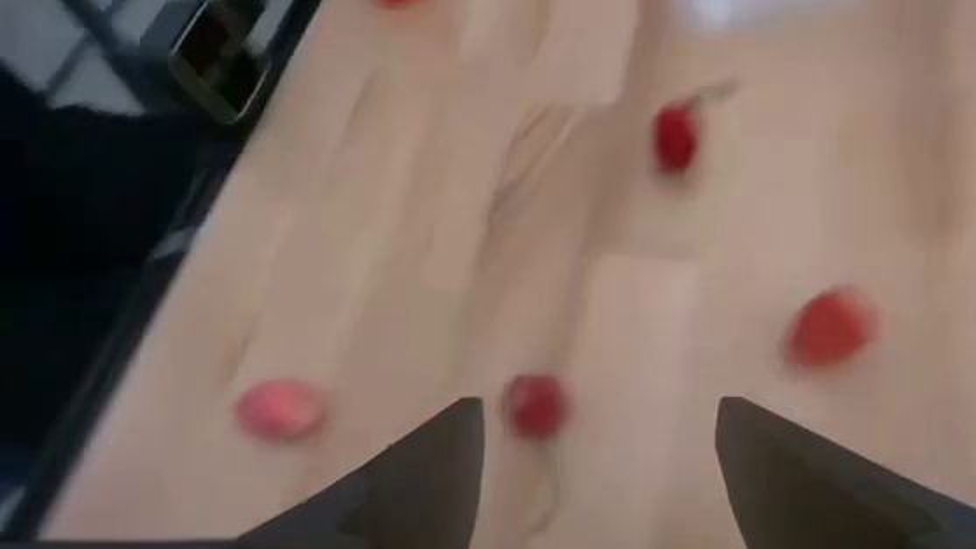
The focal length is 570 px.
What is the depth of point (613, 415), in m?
0.208
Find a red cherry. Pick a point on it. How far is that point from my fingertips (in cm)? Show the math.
Where the fingertips would meet: at (610, 417), depth ≈ 10.9 cm
Red cherry: at (534, 399), depth ≈ 20.2 cm
Forward = object depth - fingertip depth = 20.2 - 10.9 = 9.3 cm
Right of the fingertips ≈ -1.8 cm
Down from the fingertips ≈ 1.0 cm
Distance = √(forward² + right² + down²) = √(9.3² + (-1.8)² + 1.0²) = 9.5 cm
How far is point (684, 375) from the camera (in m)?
0.209
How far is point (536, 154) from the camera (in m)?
0.264
